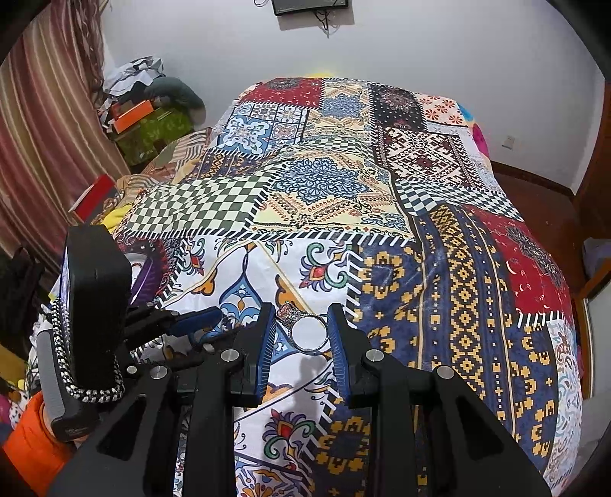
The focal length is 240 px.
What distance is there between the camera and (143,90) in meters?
0.986

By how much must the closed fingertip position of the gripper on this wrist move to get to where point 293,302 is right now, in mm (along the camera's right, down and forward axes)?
(-5, 7, 75)

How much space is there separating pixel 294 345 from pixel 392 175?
33.6 centimetres

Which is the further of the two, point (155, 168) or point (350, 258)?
point (155, 168)

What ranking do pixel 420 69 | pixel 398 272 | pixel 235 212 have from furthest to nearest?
pixel 420 69 > pixel 235 212 > pixel 398 272

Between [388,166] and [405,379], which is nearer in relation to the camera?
[405,379]

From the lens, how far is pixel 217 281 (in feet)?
0.743

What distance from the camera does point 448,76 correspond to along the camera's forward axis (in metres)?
0.827

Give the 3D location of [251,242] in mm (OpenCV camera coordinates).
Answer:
(-46, -11, 235)

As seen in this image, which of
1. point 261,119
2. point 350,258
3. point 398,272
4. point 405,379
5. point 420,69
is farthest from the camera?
point 420,69

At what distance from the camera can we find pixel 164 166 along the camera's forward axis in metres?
0.907

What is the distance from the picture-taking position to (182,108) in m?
1.339

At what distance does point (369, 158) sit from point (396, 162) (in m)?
0.071

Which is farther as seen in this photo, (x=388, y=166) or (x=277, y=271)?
(x=388, y=166)

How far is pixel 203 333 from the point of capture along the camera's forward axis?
0.204m

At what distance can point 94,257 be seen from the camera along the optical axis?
0.204 ft

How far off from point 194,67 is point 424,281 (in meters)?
1.781

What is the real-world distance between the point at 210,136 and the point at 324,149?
372 millimetres

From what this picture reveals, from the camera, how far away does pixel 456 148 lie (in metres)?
0.424

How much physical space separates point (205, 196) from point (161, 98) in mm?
1452

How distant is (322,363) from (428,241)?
147mm

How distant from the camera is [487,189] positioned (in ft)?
1.090

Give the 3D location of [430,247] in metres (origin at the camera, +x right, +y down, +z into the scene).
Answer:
(0.121, -0.005, 0.191)

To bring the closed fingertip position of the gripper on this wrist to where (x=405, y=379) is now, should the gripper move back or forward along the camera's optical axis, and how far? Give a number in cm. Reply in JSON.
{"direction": "back", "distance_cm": 6.7}

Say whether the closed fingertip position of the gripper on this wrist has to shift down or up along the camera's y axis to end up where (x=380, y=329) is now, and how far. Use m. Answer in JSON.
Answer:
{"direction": "down", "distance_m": 0.020}

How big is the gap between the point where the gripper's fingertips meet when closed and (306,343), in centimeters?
7.1

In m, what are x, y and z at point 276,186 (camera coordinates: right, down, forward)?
(-0.027, -0.084, 0.289)
